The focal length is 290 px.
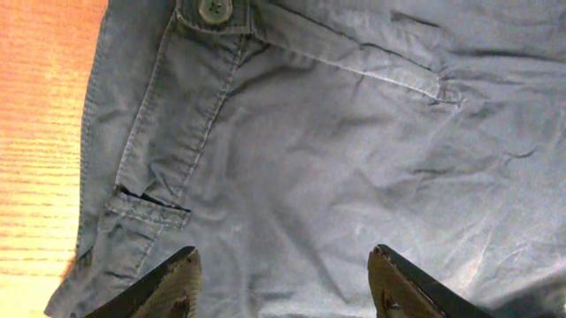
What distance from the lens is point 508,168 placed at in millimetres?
248

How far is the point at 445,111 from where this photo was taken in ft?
0.712

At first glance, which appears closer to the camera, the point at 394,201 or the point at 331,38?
the point at 331,38

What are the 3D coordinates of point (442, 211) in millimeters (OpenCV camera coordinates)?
(131, 44, 237)

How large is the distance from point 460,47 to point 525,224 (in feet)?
0.591

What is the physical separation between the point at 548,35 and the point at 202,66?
0.274 metres

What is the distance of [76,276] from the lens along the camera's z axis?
16.8 centimetres

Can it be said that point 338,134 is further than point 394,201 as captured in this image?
No

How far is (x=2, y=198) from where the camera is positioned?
0.150 m

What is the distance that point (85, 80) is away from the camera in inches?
5.87

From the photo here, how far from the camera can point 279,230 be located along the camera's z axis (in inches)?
7.86

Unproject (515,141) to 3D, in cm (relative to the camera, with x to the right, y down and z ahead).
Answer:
(19.7, -1.5, 24.4)

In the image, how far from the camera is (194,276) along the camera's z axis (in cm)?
9.0

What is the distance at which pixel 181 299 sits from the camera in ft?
0.263

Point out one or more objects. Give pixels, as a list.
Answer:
- button fly (212, 11)

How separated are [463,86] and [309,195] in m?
0.145

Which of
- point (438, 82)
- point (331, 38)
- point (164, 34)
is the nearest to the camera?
point (164, 34)
